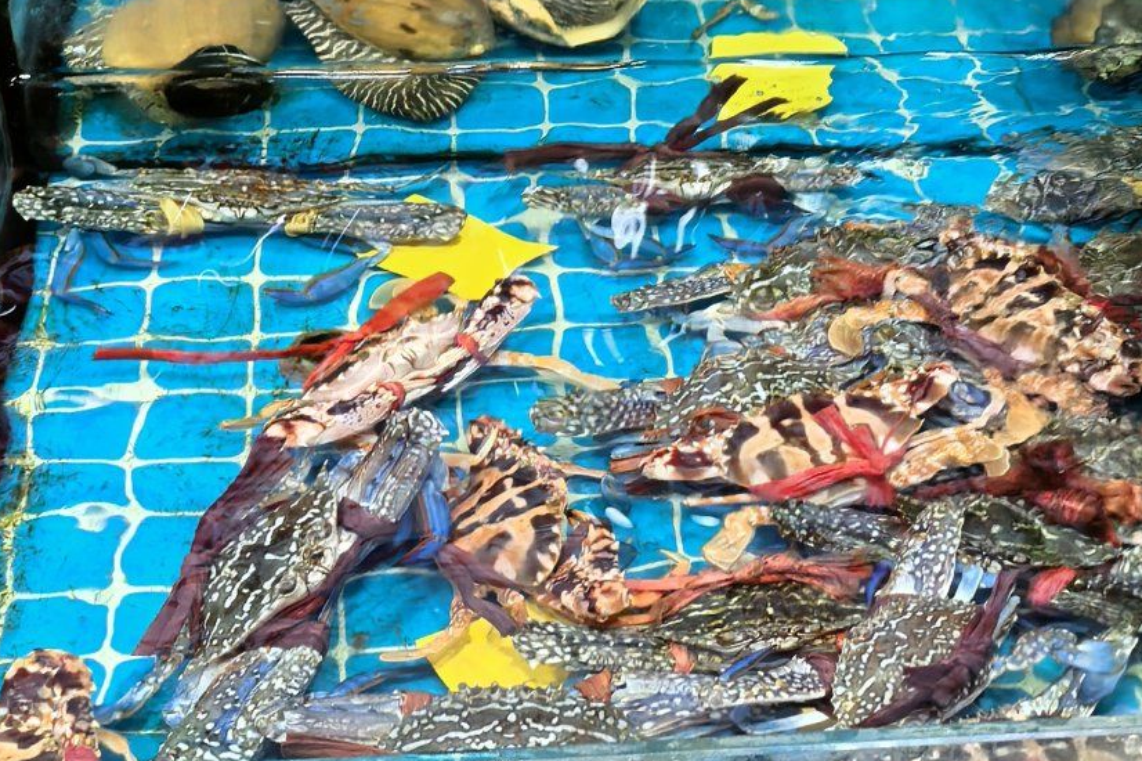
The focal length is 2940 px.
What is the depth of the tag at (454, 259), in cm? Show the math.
Edge pixels: (378, 262), (545, 246)
Real size ≈ 8.8 cm
Size in pixels = √((545 - 378)² + (262 - 246)²) = 168 px
Depth = focal length · real size / size in pixels = 2940 · 8.8 / 168 = 154.0 cm
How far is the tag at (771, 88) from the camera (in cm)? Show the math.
Edge pixels: (711, 76), (831, 65)
Real size ≈ 6.8 cm
Size in pixels = √((831 - 711)² + (76 - 65)²) = 121 px
Depth = focal length · real size / size in pixels = 2940 · 6.8 / 121 = 165.2 cm
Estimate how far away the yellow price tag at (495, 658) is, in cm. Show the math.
Edge pixels: (416, 645), (558, 675)
Real size ≈ 6.5 cm
Size in pixels = √((558 - 416)² + (675 - 645)²) = 145 px
Depth = focal length · real size / size in pixels = 2940 · 6.5 / 145 = 131.8 cm
